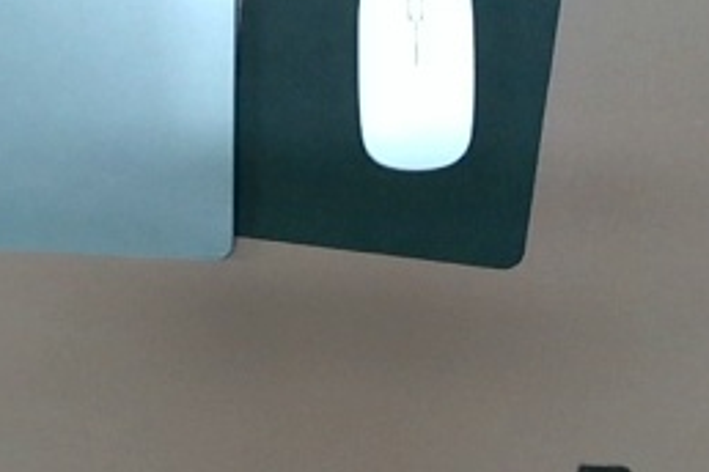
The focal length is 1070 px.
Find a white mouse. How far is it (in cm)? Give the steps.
Position in the image: (416, 1)
Edges: (358, 61), (474, 61)
Size in the image = 474 − 358 = 116 px
Physical size ≈ 6.0 cm
Depth = focal length × physical size ÷ size in the image = 1070 × 6.0 ÷ 116 = 55.3 cm
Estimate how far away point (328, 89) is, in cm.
55.7
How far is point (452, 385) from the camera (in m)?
0.58
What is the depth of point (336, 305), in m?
0.58
